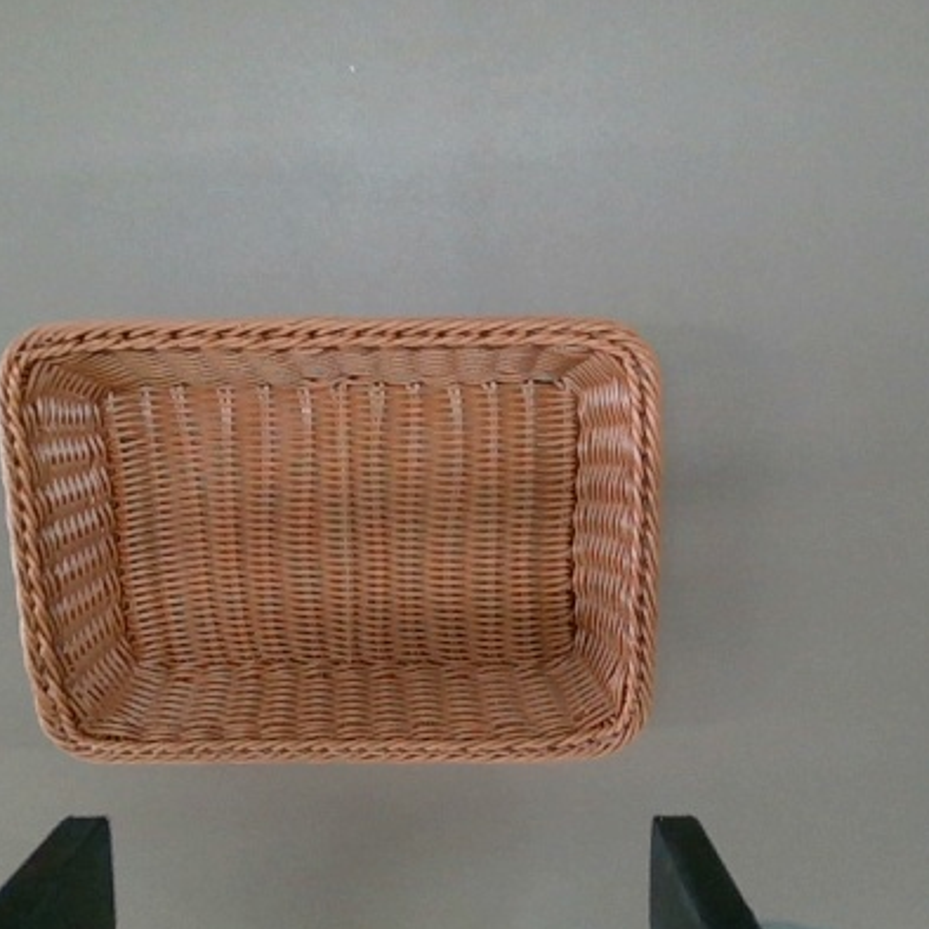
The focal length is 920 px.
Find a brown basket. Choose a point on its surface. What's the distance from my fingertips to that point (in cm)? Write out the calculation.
Where the fingertips would meet: pixel (383, 836), depth ≈ 16.4 cm
Brown basket: pixel (305, 538), depth ≈ 54.4 cm
Ahead = object depth − fingertip depth = 54.4 − 16.4 = 38.0 cm
Right of the fingertips ≈ -7.0 cm
Down from the fingertips ≈ -3.4 cm
Total distance = √(ahead² + right² + down²) = √(38.0² + (-7.0)² + (-3.4)²) = 38.8 cm
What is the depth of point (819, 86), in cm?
49.5
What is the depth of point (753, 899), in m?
0.597
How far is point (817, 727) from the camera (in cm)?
57.3
